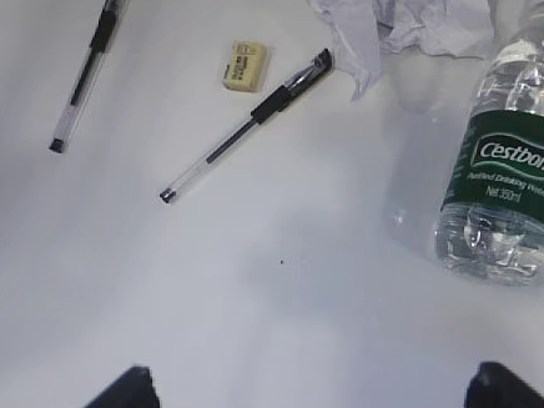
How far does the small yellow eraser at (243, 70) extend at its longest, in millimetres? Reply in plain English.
Based on the photo, the length of the small yellow eraser at (243, 70) is estimated at 35 mm.
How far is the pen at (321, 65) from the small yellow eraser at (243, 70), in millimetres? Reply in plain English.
A straight line from the pen at (321, 65) to the small yellow eraser at (243, 70) would be 53 mm long.
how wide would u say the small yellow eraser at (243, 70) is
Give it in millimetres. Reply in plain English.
Edge to edge, the small yellow eraser at (243, 70) spans 23 mm.
